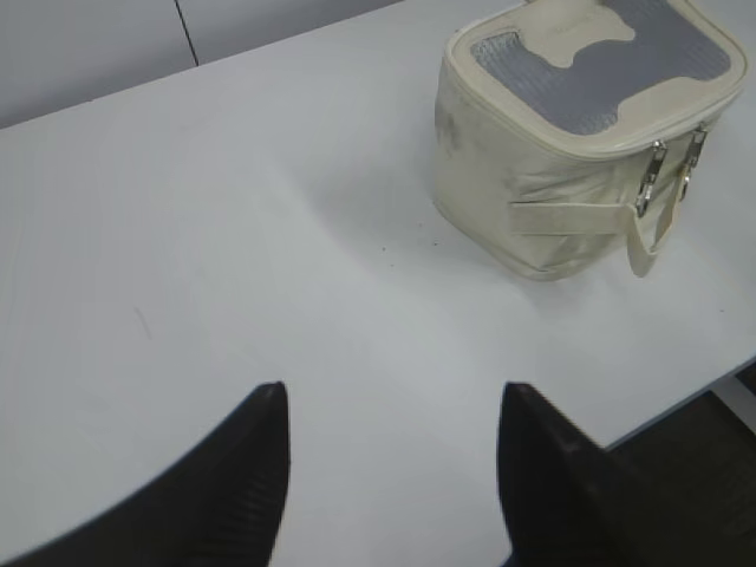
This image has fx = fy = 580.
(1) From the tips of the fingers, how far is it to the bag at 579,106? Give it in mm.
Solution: 285 mm
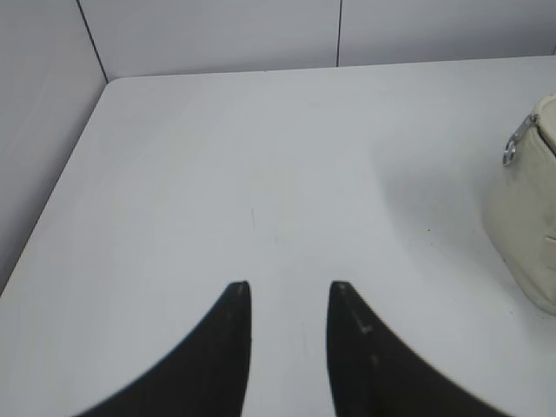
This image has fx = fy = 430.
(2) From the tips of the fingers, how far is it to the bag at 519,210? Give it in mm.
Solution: 344 mm
